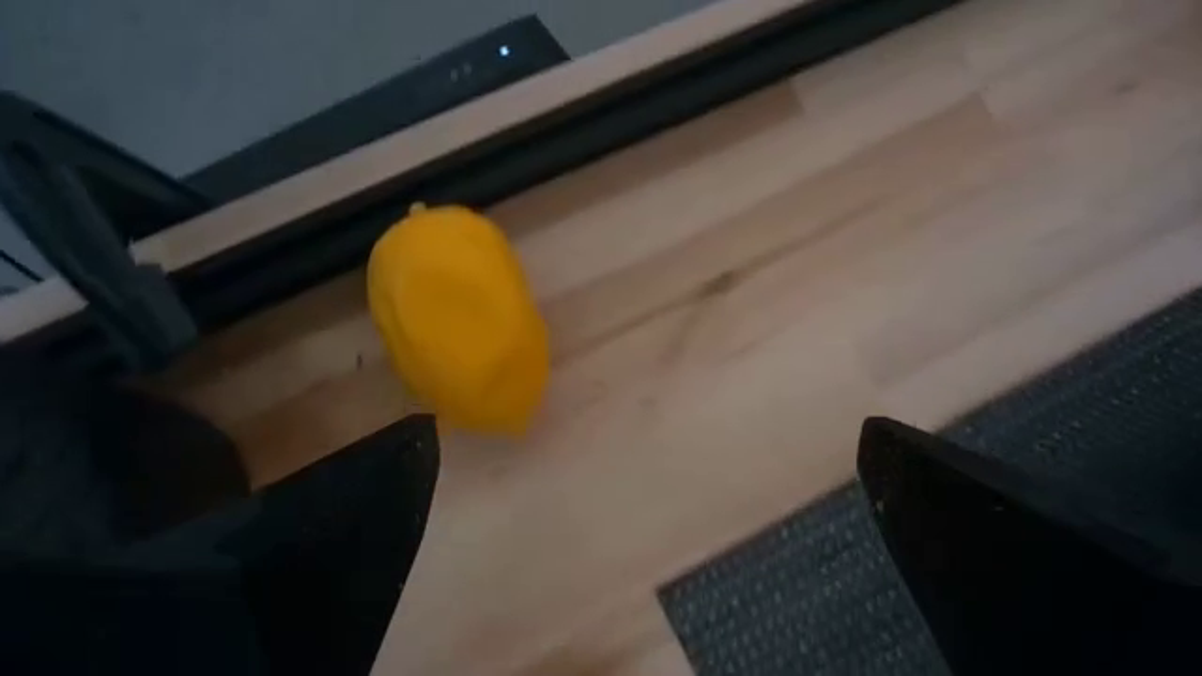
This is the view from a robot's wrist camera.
> I'd like to know the width of the yellow lemon. I need it in cm. Leave out the unit.
4.8
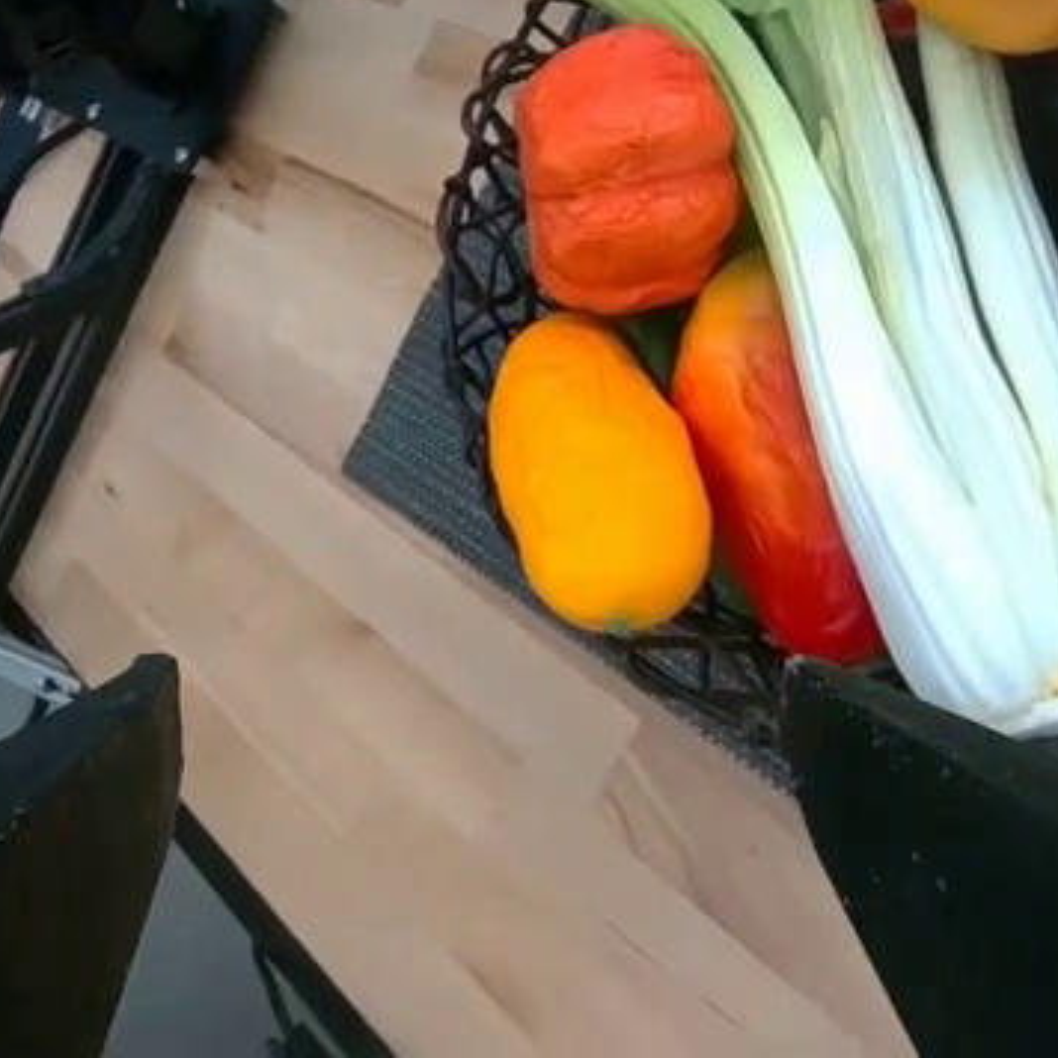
> I'd like to know the width of the yellow pepper. I need it in cm. Leave out the unit.
5.7
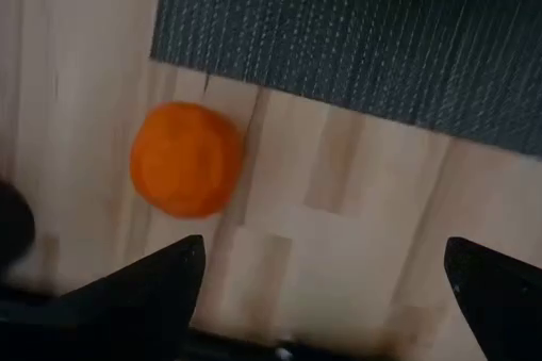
> I'd like to know the width of the orange fruit. I need it in cm. Leave out the unit.
6.5
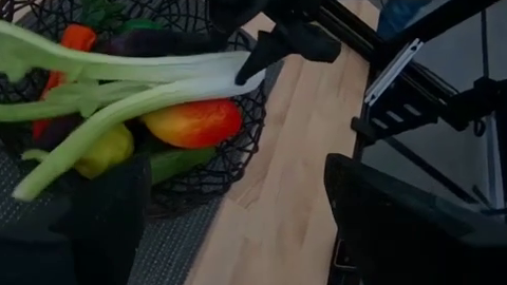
> I'd like to know the width of the red-orange fruit. I need it in cm. Leave out the unit.
5.1
